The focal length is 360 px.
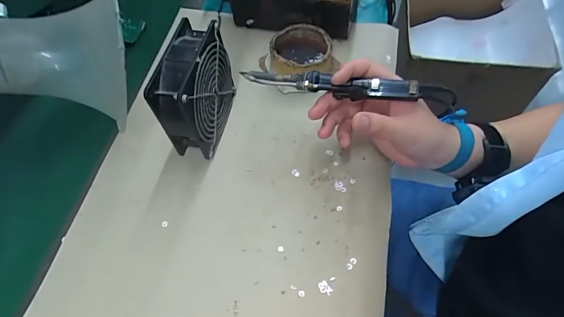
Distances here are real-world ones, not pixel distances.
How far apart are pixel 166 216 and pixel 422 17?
118.9 cm

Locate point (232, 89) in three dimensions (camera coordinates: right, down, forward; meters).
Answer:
(-0.067, -0.094, 0.482)

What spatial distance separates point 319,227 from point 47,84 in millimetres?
329

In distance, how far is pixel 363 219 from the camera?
1.299 feet

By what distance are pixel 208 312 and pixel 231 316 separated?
0.023 meters

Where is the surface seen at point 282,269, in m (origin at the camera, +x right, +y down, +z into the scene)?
(0.000, 0.113, 0.370)

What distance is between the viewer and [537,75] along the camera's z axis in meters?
0.954

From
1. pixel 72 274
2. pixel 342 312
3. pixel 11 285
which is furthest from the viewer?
pixel 11 285

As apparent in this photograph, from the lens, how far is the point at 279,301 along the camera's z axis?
0.354 m

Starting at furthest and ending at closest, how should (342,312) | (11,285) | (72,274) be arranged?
(11,285)
(72,274)
(342,312)

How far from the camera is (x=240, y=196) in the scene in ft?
1.351

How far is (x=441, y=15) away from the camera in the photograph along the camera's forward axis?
1.227m

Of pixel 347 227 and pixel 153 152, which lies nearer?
pixel 347 227

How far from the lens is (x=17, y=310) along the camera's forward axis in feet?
1.401

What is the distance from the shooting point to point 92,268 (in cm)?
38.8

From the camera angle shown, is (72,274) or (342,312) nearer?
(342,312)

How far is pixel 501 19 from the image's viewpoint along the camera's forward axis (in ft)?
3.756

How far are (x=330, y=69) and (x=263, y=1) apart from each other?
0.138m

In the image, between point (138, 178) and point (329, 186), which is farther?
point (138, 178)

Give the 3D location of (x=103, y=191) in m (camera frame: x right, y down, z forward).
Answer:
(-0.210, 0.038, 0.424)

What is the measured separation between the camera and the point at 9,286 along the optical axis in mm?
427

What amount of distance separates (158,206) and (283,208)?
0.143m

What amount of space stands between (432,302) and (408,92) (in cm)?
29.1
